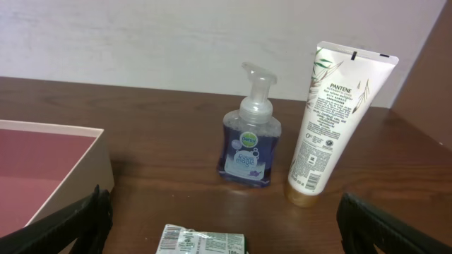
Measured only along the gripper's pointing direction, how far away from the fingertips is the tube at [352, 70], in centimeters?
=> Roughly 16.3 cm.
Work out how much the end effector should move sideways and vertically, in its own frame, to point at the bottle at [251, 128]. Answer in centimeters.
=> Move 3.4 cm to the right and 5.1 cm down.
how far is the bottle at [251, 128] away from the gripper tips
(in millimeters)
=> I estimate 198 mm.
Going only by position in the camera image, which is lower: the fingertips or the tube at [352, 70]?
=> In the camera image, the fingertips appear lower than the tube at [352, 70].
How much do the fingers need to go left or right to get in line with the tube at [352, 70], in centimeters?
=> Roughly 12.9 cm to the right.
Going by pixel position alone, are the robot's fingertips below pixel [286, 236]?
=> No.
